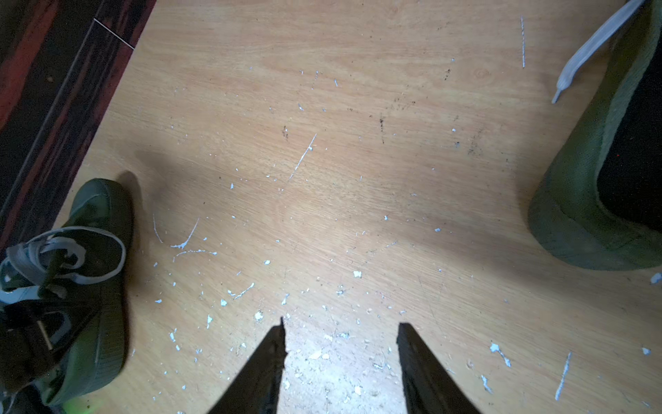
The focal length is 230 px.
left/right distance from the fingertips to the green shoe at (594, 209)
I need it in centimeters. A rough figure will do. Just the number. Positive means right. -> +15
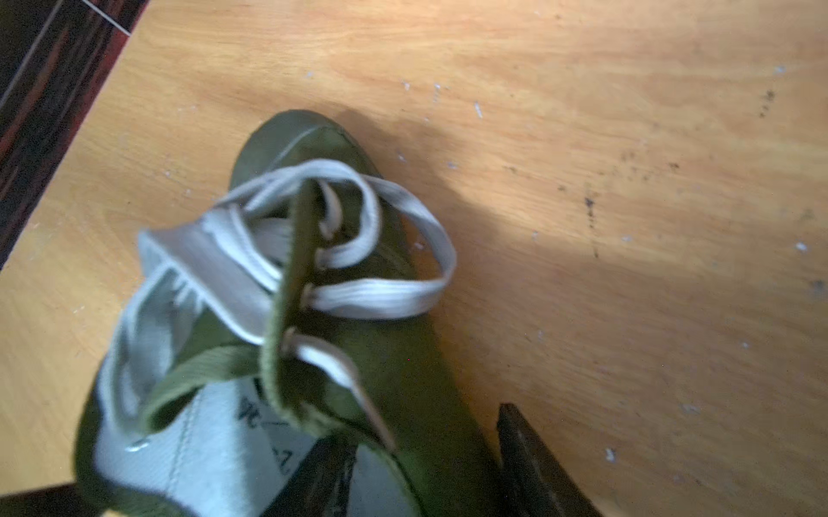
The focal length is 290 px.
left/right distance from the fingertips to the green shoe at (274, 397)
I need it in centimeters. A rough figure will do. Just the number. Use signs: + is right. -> -4
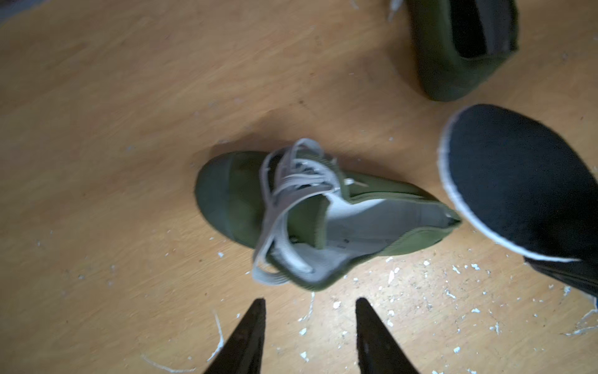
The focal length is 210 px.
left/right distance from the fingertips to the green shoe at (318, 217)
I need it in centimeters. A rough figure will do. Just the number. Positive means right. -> +1
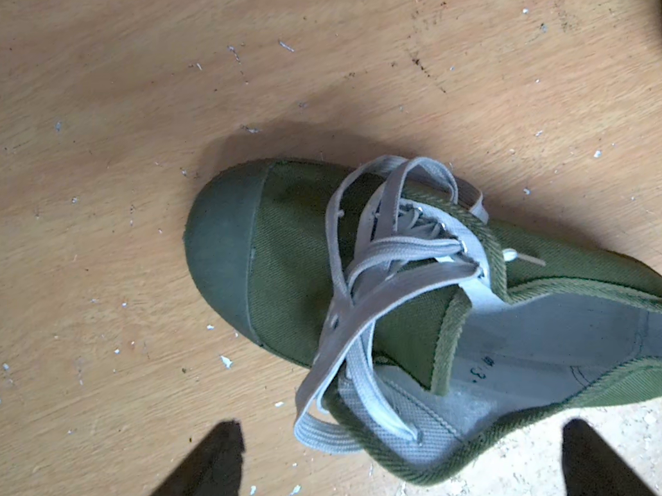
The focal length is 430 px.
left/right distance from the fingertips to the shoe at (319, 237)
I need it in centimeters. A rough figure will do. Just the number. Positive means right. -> -3
